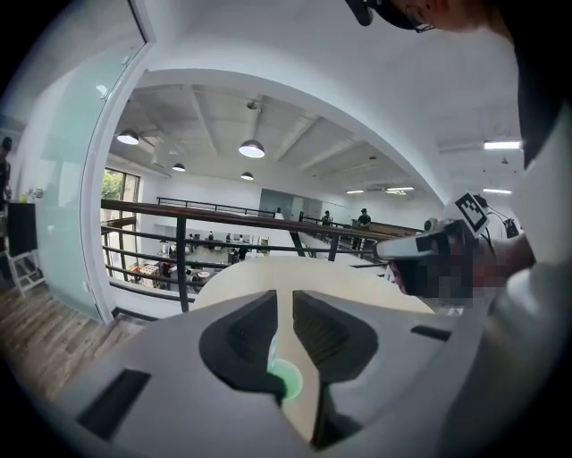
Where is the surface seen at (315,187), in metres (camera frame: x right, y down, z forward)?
(1.679, -2.322, 7.589)

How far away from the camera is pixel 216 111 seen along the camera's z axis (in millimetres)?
2802

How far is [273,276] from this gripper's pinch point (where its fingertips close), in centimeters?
53.9

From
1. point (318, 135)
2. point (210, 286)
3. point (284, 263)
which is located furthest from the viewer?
point (318, 135)

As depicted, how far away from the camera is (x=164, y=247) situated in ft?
16.409

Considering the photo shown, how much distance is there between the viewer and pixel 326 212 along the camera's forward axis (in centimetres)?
740.2

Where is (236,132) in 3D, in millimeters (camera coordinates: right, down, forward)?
(-1717, -3257, 3942)

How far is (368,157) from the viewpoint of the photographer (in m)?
4.252

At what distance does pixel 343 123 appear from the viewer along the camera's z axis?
1.214 m

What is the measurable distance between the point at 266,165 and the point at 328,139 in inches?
137.63

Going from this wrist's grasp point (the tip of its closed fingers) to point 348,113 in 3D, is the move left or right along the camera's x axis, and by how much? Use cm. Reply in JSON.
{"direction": "right", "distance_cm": 61.5}

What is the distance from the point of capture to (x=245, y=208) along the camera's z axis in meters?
6.556

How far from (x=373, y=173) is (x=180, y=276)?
724.1 centimetres

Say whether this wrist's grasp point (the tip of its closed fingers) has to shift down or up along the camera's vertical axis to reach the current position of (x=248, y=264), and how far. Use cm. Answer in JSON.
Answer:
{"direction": "down", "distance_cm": 14.9}

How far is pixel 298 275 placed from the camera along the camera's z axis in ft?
2.224

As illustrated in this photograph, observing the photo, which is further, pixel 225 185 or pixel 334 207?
pixel 334 207

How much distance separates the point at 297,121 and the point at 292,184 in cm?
380.7

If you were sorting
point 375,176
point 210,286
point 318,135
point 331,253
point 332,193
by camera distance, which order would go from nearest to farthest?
point 210,286 → point 331,253 → point 318,135 → point 375,176 → point 332,193

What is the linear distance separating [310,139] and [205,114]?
11.508 ft

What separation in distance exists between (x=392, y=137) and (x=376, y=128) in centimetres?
38.3

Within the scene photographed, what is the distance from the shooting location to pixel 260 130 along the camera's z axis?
4064mm

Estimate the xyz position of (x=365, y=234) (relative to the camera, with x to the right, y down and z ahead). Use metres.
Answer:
(0.918, 0.088, 1.420)

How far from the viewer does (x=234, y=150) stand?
531.0 centimetres

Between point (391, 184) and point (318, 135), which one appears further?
point (391, 184)

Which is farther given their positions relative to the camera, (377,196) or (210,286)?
(377,196)

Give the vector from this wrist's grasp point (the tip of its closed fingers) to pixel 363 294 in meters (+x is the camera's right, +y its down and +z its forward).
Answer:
(0.350, 0.261, 0.429)

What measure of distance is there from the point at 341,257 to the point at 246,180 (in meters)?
5.560
